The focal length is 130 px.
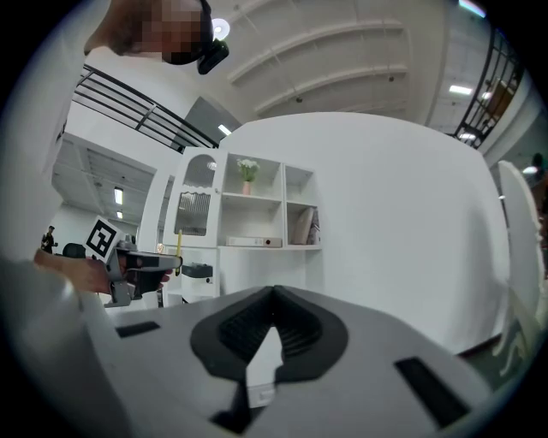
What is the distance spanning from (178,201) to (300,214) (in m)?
0.865

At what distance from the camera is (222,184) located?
0.737 meters

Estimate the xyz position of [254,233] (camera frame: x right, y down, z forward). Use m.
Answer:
(-0.156, 0.107, 0.990)

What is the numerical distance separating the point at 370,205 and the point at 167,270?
1.139m

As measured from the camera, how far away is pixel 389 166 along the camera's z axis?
2.702 ft

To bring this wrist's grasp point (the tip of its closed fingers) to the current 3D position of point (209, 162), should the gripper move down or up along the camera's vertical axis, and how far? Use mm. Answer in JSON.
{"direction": "up", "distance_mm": 425}

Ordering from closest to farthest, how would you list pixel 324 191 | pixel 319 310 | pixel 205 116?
pixel 319 310, pixel 324 191, pixel 205 116

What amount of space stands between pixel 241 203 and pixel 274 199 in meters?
0.236

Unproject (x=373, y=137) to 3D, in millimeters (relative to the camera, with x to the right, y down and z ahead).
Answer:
(968, -815, 955)

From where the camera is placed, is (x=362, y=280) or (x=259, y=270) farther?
(x=259, y=270)

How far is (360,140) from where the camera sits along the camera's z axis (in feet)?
3.321

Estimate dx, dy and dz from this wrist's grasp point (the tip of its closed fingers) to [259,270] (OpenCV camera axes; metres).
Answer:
(-0.155, 0.494, 1.233)

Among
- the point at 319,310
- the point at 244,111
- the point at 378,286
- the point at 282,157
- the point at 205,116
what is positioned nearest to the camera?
the point at 319,310

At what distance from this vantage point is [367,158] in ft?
3.045

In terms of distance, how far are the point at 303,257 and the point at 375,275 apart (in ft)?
1.936

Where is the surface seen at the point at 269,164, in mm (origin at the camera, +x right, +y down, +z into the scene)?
(-43, -425, 941)

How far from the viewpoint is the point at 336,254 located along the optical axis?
86.2 centimetres

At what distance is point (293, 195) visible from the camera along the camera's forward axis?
1.186m

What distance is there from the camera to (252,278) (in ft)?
4.478

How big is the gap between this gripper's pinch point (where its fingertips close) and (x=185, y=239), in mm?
690

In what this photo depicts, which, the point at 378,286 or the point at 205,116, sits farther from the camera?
the point at 205,116

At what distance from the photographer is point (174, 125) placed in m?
1.940

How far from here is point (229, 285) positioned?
1.513 meters

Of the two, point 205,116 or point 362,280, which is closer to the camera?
point 362,280

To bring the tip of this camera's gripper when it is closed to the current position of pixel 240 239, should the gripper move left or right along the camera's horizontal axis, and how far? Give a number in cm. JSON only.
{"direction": "left", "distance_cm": 18.9}

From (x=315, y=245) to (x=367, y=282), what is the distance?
0.447 meters

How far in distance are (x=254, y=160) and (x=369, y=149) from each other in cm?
103.9
